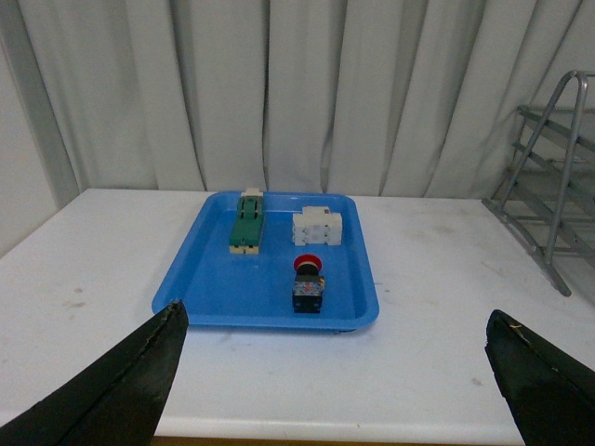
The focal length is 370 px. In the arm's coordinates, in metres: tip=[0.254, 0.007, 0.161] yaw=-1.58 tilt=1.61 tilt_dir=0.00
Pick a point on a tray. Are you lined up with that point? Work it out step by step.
Tray: pixel (214, 298)
Where the gripper would land if lowered straight down: below the image
Error right in the image ≈ -0.110 m
Error up in the image ≈ 0.297 m
Image right, in the arm's axes = (cos(yaw), sin(yaw)) = (cos(-1.58), sin(-1.58)) = (-0.009, -1.000)
Image up, in the arm's axes = (-sin(yaw), cos(yaw)) = (1.000, -0.009)
Move = error right * image right + error up * image up = -0.110 * (-0.009, -1.000) + 0.297 * (1.000, -0.009) = (0.298, 0.107) m
Target = tip + move = (0.254, 0.007) + (0.298, 0.107) = (0.552, 0.114) m
Distance to move = sqrt(0.298^2 + 0.107^2) = 0.317 m
Lined up (within 0.02 m)? 0.317 >= 0.02, so no
